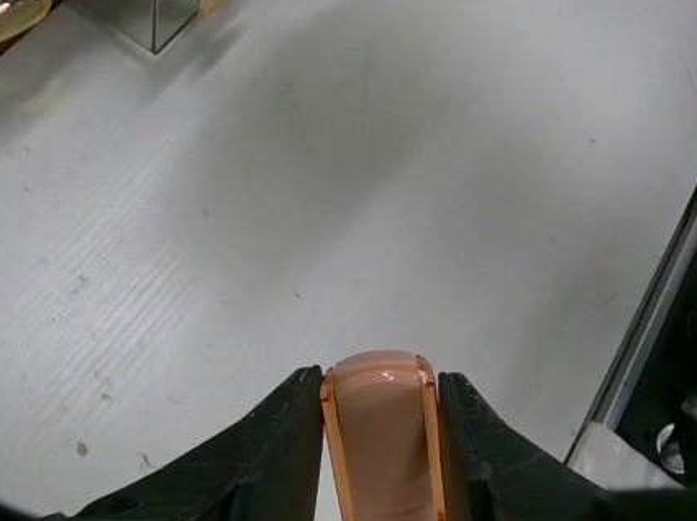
Let me know the depth of the translucent orange plastic stick at x=389, y=520. In centimeters, please. Format: JSON Answer: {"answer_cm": 14.7}
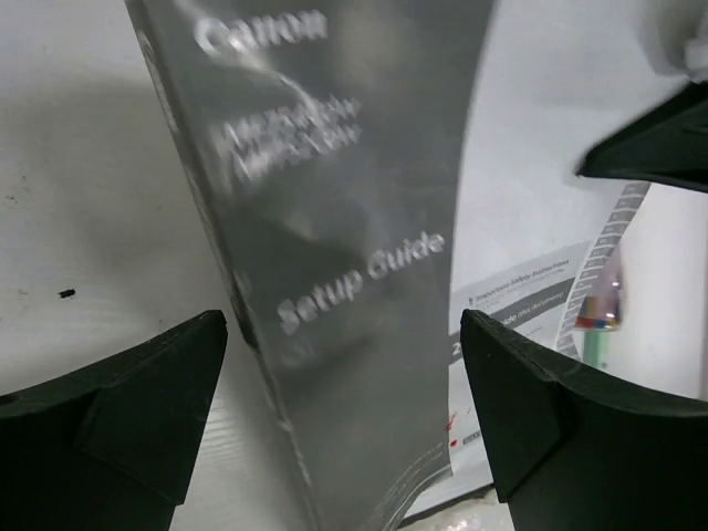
Let me know the depth of point x=114, y=45. In centimeters, please. Format: JSON Answer: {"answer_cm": 15.1}
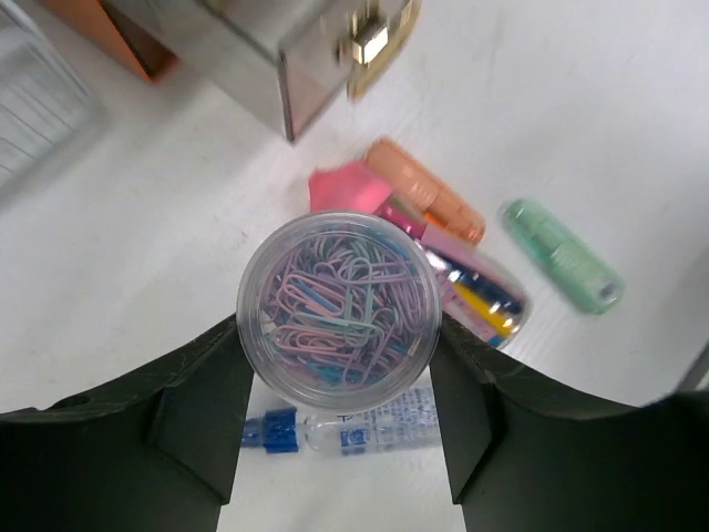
Let me know the depth of point x=149, y=227. In centimeters, please. Format: JSON Answer: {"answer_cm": 24.9}
